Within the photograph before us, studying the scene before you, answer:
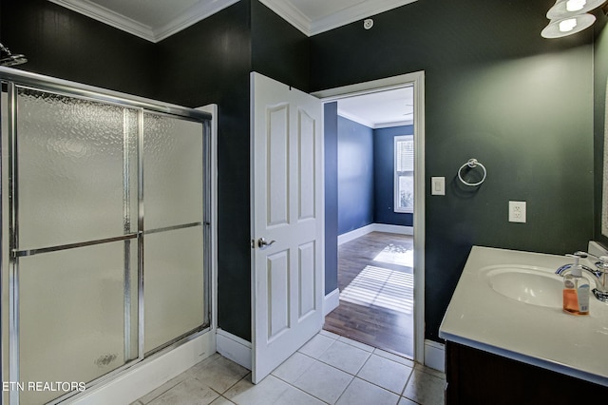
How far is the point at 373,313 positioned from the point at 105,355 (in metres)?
2.23

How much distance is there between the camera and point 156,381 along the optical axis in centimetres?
184

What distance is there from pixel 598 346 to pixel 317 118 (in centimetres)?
212

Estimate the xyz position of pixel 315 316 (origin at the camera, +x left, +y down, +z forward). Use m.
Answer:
(-0.10, 0.99, 2.46)

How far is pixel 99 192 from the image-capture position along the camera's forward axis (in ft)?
5.35

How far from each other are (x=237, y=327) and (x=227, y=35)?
219 cm

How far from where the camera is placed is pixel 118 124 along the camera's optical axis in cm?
170

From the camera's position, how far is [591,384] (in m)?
0.67

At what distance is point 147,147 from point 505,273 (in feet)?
7.19

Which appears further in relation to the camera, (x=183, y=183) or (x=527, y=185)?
(x=183, y=183)

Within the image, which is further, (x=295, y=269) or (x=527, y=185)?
(x=295, y=269)

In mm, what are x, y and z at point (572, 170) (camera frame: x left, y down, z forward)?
(-1490, -177, 1567)

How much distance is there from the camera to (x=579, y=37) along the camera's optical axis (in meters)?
1.52

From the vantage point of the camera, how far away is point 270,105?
6.30 feet

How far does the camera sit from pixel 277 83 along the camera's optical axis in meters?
1.97

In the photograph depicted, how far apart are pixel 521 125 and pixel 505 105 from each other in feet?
0.49

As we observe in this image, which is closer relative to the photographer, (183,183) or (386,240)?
(183,183)

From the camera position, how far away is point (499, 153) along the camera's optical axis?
1753mm

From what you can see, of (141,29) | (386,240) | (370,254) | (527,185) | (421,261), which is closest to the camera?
(527,185)

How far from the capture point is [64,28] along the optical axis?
7.11 ft

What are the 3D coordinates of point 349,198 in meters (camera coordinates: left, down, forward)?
(-0.98, -0.09, 6.14)

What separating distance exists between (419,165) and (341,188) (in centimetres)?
382

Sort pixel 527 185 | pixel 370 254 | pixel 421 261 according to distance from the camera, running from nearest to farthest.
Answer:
pixel 527 185 → pixel 421 261 → pixel 370 254
